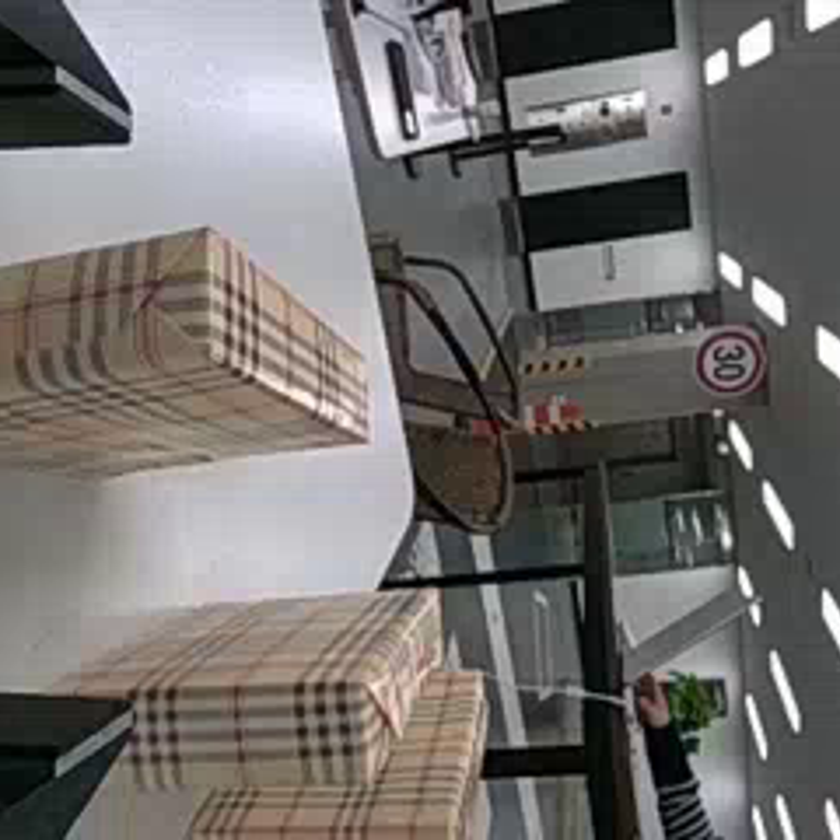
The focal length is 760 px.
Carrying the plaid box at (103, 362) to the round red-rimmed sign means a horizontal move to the right in the frame.
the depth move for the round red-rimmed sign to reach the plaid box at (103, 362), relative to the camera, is closer
